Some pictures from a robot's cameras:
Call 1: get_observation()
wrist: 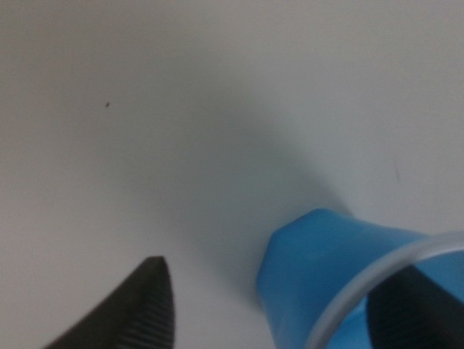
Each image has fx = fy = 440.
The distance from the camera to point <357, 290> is 12 cm.
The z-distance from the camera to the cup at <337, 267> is 13 cm.
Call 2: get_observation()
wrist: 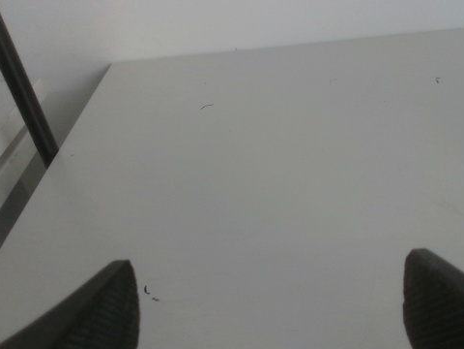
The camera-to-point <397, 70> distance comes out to 50 cm.
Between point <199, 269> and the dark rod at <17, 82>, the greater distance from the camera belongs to the dark rod at <17, 82>.
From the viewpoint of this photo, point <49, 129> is 46 cm away.
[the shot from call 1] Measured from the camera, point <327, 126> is 16 cm away.
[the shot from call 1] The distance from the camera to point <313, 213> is 16 cm.
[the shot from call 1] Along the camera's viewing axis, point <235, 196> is 16 cm out.
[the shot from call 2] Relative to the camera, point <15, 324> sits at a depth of 29 cm.
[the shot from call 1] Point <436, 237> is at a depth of 17 cm.
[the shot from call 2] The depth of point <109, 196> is 38 cm.
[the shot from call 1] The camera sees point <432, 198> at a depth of 17 cm.
